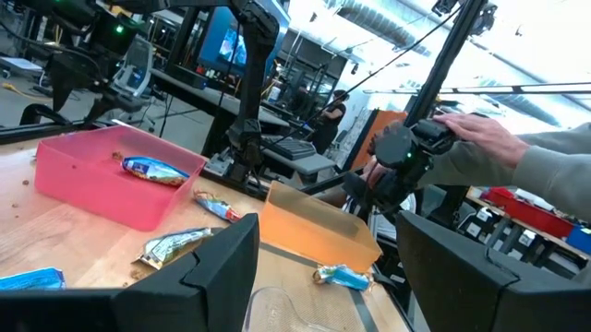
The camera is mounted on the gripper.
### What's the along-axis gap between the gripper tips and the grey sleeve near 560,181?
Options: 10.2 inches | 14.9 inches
10.2 inches

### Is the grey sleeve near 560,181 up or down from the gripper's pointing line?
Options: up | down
down

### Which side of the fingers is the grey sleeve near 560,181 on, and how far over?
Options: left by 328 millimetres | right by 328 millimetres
right by 328 millimetres

